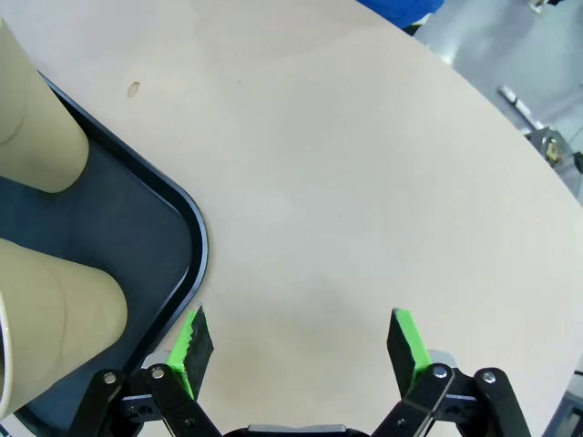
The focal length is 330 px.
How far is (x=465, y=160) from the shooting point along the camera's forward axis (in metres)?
0.29

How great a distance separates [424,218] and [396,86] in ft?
0.43

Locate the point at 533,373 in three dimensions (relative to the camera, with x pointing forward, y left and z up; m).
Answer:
(0.268, -0.263, -0.160)

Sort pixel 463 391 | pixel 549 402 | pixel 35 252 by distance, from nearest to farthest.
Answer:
pixel 463 391, pixel 35 252, pixel 549 402

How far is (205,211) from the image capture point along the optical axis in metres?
0.25

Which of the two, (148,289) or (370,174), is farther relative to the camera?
(370,174)

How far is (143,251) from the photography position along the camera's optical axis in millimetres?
236

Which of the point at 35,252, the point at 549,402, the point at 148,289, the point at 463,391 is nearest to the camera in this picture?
the point at 463,391

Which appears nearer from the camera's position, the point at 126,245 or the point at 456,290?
the point at 126,245

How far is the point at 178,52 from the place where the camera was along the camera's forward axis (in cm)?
26.8

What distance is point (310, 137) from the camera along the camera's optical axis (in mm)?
271

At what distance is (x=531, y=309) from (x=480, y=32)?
2066 mm

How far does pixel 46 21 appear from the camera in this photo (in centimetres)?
25.7

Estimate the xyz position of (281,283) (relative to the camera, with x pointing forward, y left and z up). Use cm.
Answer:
(24.9, 1.0, -4.2)

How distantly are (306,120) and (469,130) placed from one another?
0.17m

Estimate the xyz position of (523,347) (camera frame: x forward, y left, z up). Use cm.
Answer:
(27.1, -24.0, -12.5)

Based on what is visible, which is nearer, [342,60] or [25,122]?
[25,122]

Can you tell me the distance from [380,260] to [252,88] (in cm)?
18.3

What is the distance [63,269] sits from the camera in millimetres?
149

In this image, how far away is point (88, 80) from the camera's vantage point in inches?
9.96

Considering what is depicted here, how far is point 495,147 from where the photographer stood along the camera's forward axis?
301 millimetres

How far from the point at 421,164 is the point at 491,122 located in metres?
0.12

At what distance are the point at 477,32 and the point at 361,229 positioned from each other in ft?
6.88
